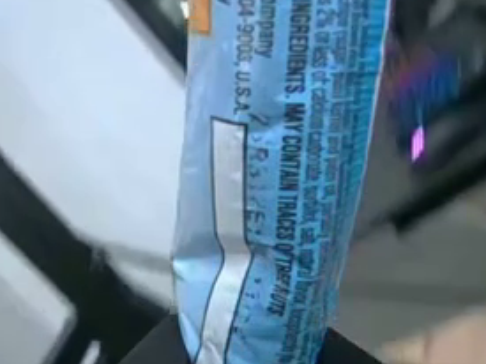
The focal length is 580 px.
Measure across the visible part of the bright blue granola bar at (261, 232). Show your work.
True size ≈ 2.2 cm
Endpoints: (176, 227), (349, 238)
Size in the image = √((349 - 176)² + (238 - 227)²) = 173 px
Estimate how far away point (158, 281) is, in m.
0.46
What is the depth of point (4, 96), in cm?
304.4
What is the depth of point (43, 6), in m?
2.94
